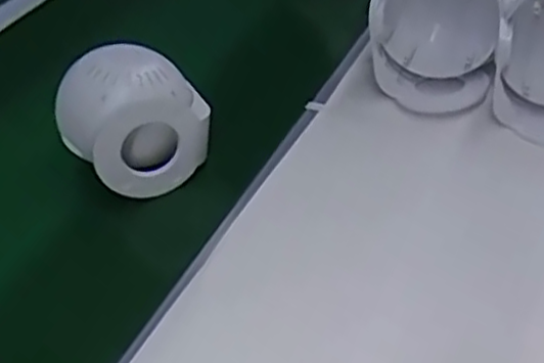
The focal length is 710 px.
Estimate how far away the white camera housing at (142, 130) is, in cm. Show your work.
Opposite edges: (74, 62), (191, 176)
Real size ≈ 13.3 cm
Apparent size = √((191 − 74)² + (176 − 62)²) = 163 px
Distance = focal length × real size / apparent size = 710 × 13.3 / 163 = 57.9 cm
